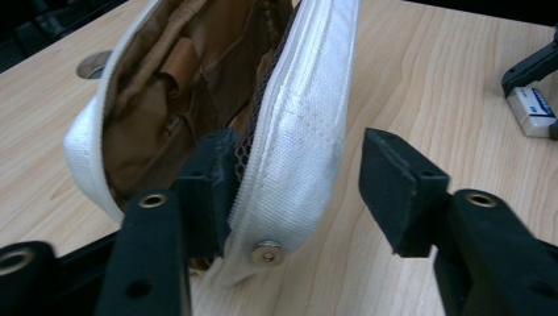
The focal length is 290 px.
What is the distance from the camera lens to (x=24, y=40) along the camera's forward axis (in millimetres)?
1480

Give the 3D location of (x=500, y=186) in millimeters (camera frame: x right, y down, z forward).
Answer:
(150, 19, 190)

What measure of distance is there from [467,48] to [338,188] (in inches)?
8.85

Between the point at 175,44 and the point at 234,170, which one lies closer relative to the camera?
the point at 234,170

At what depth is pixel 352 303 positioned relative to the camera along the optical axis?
5.89 inches

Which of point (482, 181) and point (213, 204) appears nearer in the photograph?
point (213, 204)

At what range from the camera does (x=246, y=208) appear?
0.286ft

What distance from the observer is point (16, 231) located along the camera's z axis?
0.182m

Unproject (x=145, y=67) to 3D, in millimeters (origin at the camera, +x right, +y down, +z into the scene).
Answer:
(-55, -38, 119)

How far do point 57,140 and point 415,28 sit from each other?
367 millimetres

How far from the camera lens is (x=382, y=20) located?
328mm

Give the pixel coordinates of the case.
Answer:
(217,111)

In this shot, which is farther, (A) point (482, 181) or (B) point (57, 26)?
(B) point (57, 26)

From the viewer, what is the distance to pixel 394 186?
0.083m

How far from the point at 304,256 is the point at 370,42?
238mm

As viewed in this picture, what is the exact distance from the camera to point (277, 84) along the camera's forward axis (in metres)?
0.103

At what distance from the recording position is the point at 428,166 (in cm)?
7.7

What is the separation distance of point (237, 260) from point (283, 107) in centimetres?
5.3
